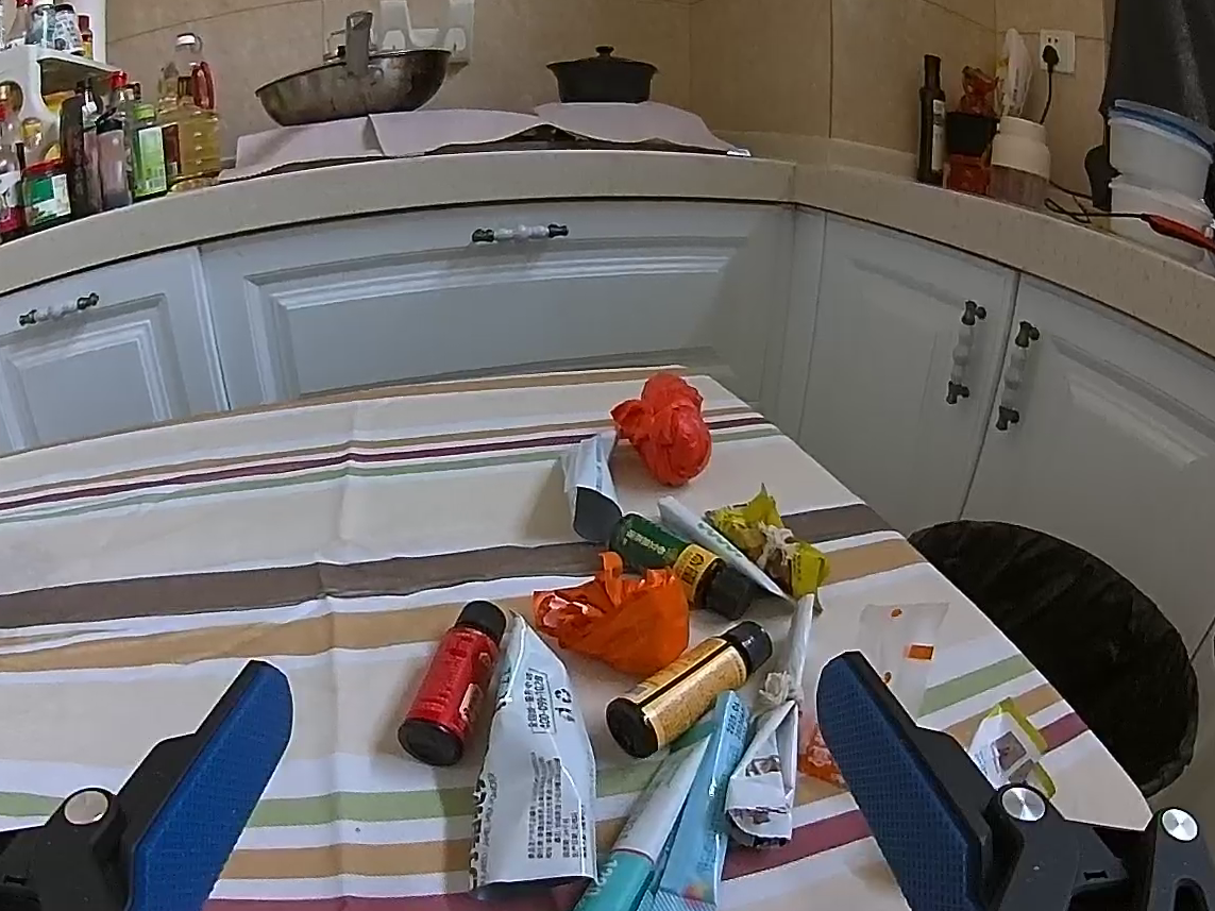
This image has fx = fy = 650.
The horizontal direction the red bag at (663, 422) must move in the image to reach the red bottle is left.
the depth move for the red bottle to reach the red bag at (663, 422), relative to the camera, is farther
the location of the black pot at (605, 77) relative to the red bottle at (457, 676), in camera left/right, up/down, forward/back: 0.122 m to the right, 0.749 m up and 0.703 m forward
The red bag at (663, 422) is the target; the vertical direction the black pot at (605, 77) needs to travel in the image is down.
